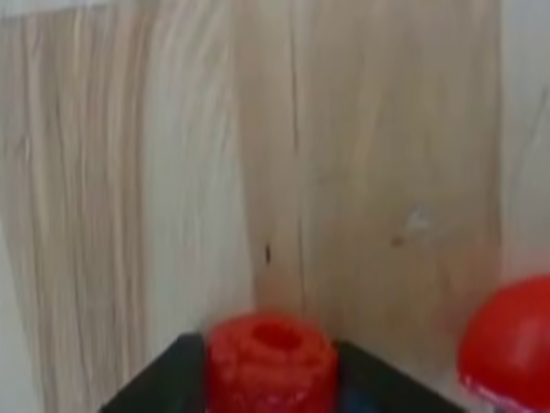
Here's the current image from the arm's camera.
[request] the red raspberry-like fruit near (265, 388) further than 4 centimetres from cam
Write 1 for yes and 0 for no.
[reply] 1
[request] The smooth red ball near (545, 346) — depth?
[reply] About 9.2 centimetres from the camera.
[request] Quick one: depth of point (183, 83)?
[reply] About 9.7 centimetres from the camera.
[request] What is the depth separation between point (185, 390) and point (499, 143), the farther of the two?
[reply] 2.1 centimetres more distance.
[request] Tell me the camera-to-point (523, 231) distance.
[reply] Roughly 10.4 centimetres from the viewpoint.
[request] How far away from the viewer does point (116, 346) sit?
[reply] It's about 10.5 centimetres away.
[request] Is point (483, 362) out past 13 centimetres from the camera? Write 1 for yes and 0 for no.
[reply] 0
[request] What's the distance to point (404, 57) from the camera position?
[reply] The depth is 9.8 centimetres.
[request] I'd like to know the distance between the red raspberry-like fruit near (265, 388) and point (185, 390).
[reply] Looks like 1.6 centimetres.
